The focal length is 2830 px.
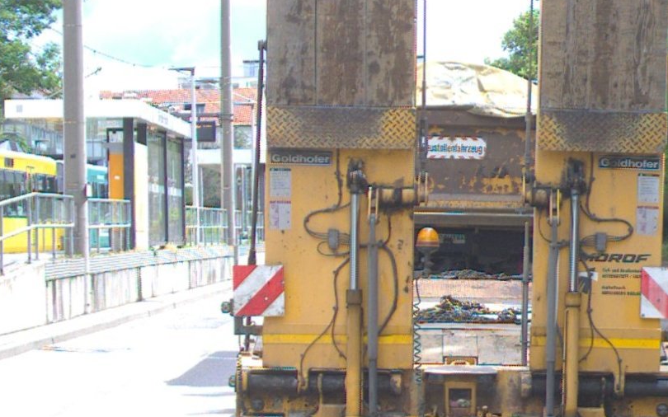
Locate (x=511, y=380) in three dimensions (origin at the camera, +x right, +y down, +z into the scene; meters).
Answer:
(0.97, 0.93, 15.43)

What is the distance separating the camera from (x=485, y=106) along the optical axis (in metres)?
26.4

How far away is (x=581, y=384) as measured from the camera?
15234 mm

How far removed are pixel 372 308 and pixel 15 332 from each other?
747 inches

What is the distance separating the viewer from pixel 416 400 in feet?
50.5

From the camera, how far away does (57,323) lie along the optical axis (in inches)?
1460

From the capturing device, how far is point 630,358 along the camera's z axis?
17.4 meters

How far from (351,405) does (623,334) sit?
5.07ft

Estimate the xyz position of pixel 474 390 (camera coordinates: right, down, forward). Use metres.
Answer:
(0.77, 1.00, 15.51)

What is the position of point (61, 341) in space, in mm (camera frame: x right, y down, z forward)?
(-3181, 1551, 33256)

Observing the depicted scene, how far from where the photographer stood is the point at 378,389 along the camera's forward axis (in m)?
15.3

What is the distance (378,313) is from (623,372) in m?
1.38

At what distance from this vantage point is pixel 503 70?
26.7m

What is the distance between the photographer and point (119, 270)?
43810mm

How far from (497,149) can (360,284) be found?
11.2 m

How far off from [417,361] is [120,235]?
30.2 metres

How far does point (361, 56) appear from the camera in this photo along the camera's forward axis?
49.9ft

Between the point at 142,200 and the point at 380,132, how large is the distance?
33255 millimetres
